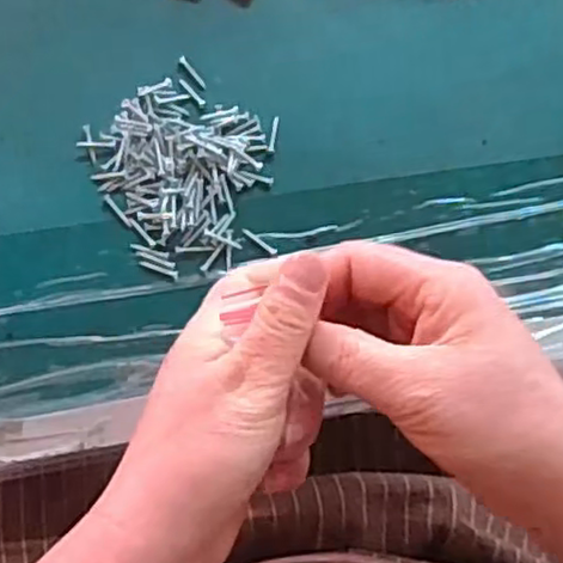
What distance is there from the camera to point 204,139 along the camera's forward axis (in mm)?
404

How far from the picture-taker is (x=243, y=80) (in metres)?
0.419

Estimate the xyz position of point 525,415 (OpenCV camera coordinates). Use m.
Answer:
(0.080, 0.044, 0.284)

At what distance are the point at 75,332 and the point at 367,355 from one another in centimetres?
16.7

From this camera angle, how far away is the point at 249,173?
0.406 metres

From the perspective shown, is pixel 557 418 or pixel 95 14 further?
pixel 95 14

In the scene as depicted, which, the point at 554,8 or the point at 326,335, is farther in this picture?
the point at 554,8

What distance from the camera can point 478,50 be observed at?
434 millimetres

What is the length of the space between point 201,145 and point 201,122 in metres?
0.014

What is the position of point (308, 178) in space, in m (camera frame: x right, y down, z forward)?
(0.013, -0.053, 0.410)

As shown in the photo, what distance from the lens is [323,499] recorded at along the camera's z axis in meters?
0.402

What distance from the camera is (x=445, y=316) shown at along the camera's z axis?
11.86 inches

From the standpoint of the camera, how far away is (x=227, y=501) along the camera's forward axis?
11.37 inches

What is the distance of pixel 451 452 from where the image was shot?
0.947 feet

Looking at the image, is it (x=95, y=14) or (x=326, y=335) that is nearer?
(x=326, y=335)

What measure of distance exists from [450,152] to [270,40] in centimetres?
11.0

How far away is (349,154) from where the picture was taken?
416mm

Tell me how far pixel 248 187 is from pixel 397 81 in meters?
0.098

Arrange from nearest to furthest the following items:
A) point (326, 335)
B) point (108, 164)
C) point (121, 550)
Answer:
point (121, 550), point (326, 335), point (108, 164)

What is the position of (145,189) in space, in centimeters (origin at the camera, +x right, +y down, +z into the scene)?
(-7.0, -4.7, 40.0)

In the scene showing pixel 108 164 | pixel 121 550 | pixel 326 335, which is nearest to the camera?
pixel 121 550

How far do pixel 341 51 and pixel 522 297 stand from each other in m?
0.155

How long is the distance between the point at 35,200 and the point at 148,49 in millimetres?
101
